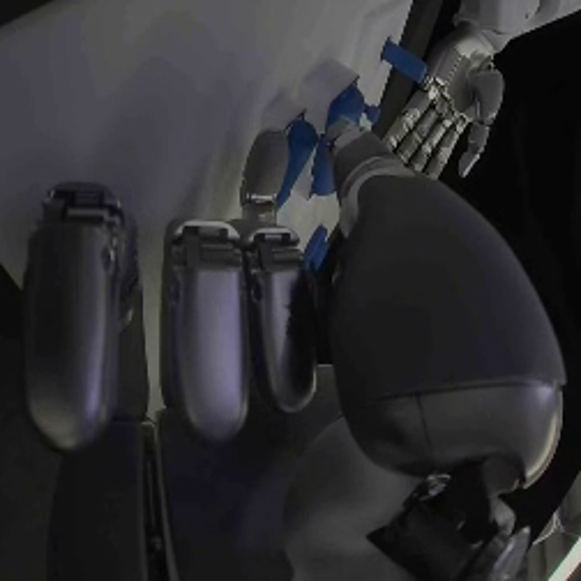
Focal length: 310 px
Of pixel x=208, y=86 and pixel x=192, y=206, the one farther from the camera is pixel x=192, y=206.
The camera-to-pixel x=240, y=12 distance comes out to 9 centimeters.
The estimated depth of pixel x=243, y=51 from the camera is 11 centimeters.
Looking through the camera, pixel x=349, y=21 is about 17 centimeters away.
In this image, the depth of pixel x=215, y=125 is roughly 12 centimeters.
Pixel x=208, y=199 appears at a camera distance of 14 centimeters.
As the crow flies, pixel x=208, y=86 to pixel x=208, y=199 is 5 centimeters.
